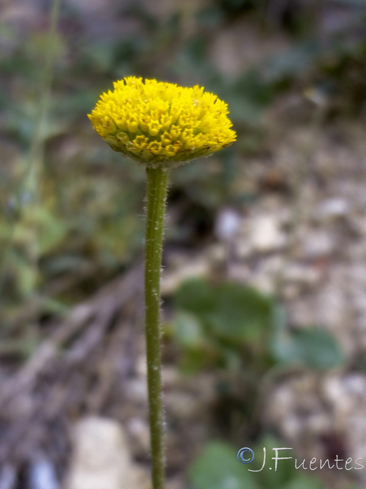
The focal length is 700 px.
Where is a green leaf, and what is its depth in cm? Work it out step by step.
Location: (227, 309)
Endpoints: (177, 293), (269, 323)
Span in the image = √((269 - 177)² + (323 - 293)²) = 97 px
True span ≈ 1.5 cm
Distance from the camera = focal length × true span / span in the image = 700 × 1.5 / 97 = 10.8 cm
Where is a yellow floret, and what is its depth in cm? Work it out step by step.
Location: (161, 121)
Endpoints: (88, 114), (234, 131)
Span in the image = √((234 - 88)² + (131 - 114)²) = 147 px
True span ≈ 1.4 cm
Distance from the camera = focal length × true span / span in the image = 700 × 1.4 / 147 = 6.7 cm
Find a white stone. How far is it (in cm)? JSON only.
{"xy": [266, 234], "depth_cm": 13.2}
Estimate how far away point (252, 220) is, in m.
0.14
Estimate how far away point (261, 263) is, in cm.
12.7
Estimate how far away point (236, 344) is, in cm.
10.8
